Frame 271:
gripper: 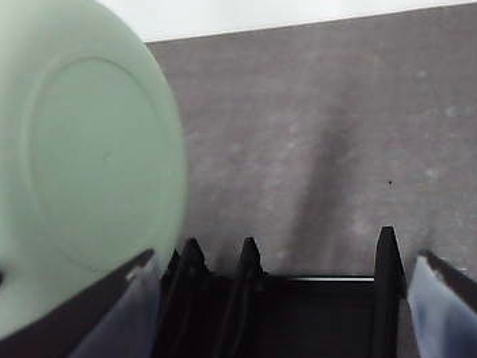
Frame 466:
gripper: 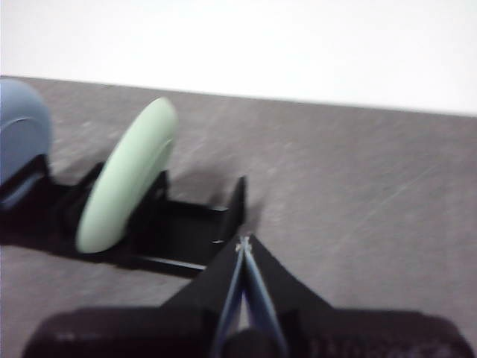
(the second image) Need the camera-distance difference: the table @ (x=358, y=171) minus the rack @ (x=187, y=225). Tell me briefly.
Depth difference is 10.0 centimetres.
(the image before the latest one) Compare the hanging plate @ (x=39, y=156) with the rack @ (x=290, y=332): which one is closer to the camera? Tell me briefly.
The closer one is the hanging plate.
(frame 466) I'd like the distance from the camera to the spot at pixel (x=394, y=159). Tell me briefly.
I'd say 60.1 centimetres.
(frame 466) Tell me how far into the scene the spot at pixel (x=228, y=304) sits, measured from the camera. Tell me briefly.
9.0 centimetres.
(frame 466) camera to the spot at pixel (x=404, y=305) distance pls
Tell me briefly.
About 38.2 centimetres.
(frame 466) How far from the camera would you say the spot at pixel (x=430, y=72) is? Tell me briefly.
I'd estimate 71.2 centimetres.
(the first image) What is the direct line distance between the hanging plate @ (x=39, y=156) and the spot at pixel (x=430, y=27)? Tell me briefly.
I get 55.3 centimetres.
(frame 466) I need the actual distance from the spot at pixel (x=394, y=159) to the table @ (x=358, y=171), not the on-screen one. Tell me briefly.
It comes to 8.0 centimetres.
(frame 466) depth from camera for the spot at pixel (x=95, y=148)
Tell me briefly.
Looks like 64.3 centimetres.
